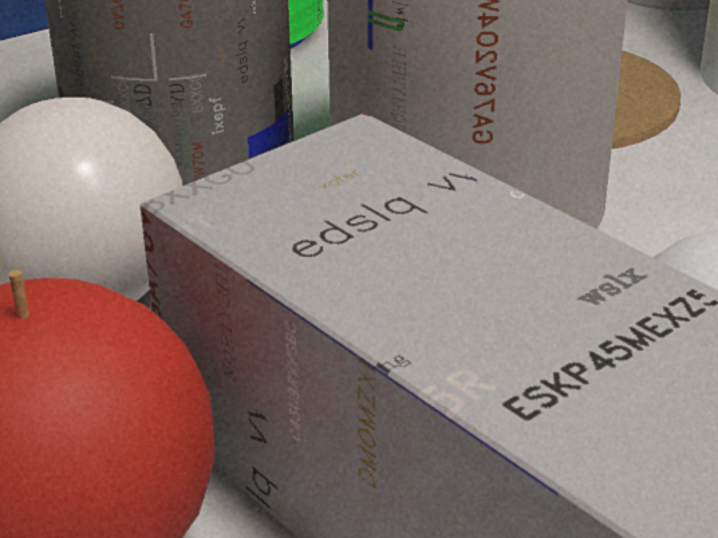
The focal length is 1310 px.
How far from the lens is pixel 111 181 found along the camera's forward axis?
0.339 metres

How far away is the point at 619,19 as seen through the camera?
1.197 feet

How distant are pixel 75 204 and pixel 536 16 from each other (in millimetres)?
129

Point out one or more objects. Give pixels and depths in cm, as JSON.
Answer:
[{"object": "ball", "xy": [64, 194], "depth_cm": 33.5}]

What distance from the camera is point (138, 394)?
256mm

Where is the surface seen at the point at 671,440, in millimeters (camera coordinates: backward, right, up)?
(-229, 54, -30)

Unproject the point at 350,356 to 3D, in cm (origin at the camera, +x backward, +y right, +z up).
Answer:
(-25.3, -0.2, -1.7)

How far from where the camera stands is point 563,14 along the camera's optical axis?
0.345 metres

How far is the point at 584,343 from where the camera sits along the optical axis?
25.2cm

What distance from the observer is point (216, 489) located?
0.315 metres

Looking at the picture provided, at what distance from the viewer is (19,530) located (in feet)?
0.804

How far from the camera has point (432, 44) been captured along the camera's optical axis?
1.139 ft
